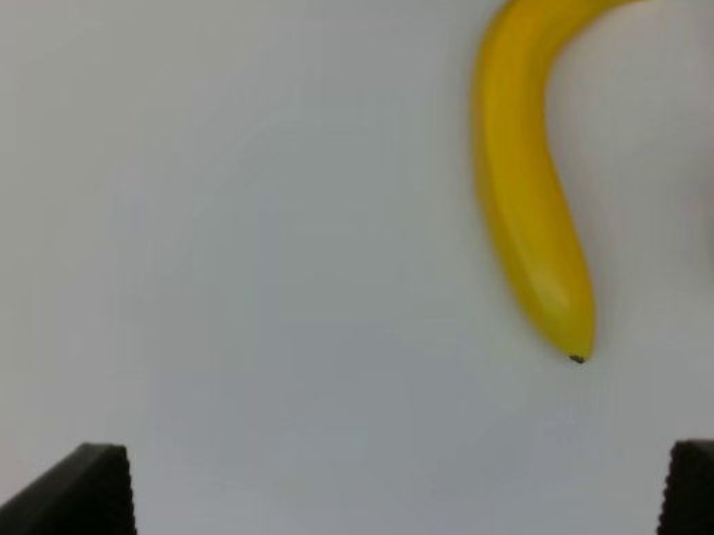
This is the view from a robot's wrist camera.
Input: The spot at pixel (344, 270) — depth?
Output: Approx. 16 in.
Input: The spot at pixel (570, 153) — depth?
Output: Approx. 16 in.
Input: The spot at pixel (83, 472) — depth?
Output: Approx. 4 in.
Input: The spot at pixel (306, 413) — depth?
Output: Approx. 15 in.
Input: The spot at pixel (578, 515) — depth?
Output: Approx. 14 in.
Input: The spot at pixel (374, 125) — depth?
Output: Approx. 17 in.
